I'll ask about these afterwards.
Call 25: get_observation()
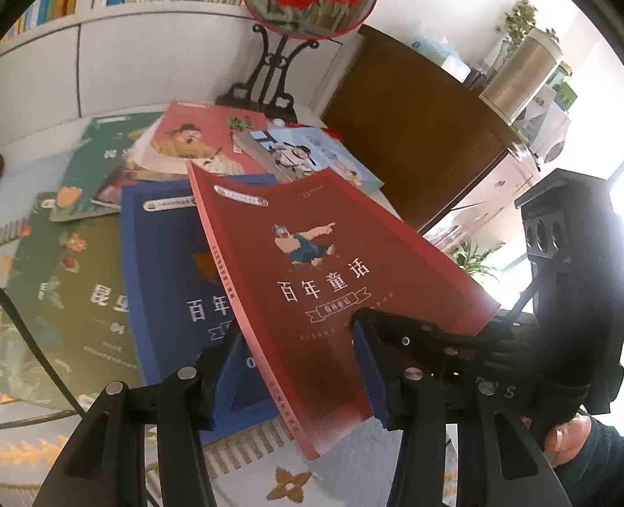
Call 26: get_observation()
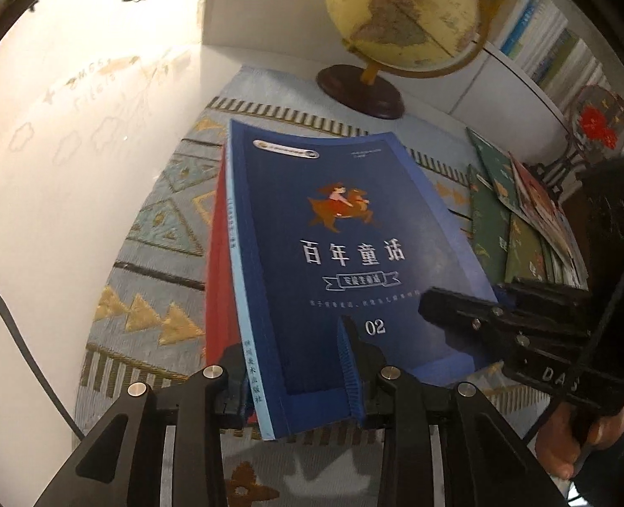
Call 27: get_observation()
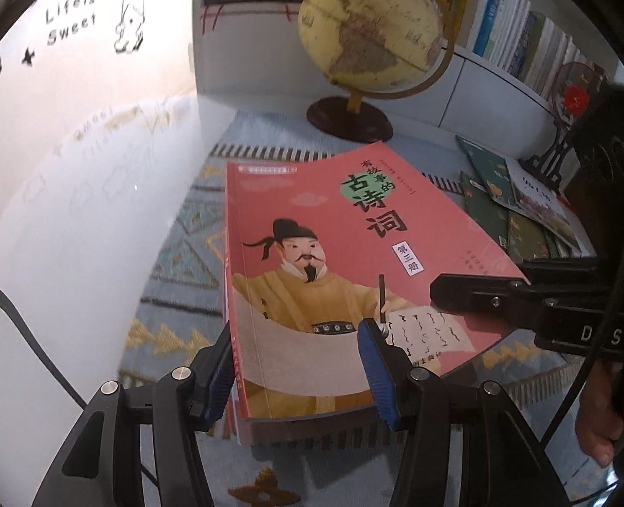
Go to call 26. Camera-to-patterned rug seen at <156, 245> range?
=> 14.8 centimetres
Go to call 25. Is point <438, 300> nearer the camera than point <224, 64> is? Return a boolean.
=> True
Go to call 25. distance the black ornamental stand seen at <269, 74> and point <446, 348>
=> 43.9 centimetres
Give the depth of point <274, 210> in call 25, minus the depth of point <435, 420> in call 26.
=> 15.2 centimetres
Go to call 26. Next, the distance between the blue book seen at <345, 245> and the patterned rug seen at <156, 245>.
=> 12.3 centimetres
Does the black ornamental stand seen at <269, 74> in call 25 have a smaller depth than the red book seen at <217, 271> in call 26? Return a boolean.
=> False
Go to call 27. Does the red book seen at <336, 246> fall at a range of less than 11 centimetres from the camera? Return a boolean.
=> False
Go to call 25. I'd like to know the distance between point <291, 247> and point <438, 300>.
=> 11.1 centimetres
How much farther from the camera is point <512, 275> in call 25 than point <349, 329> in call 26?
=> 113.0 centimetres
